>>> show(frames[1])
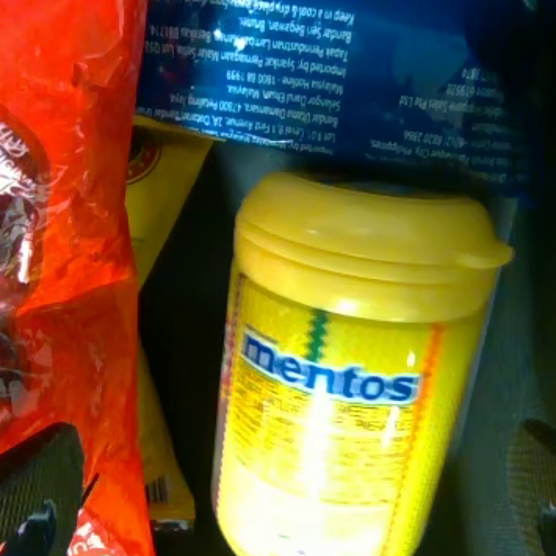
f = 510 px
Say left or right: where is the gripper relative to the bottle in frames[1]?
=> left
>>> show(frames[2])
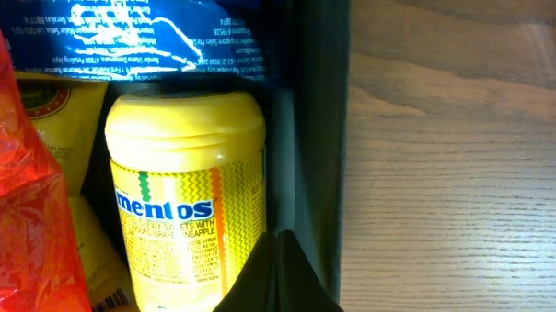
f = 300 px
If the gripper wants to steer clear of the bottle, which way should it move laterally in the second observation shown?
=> right
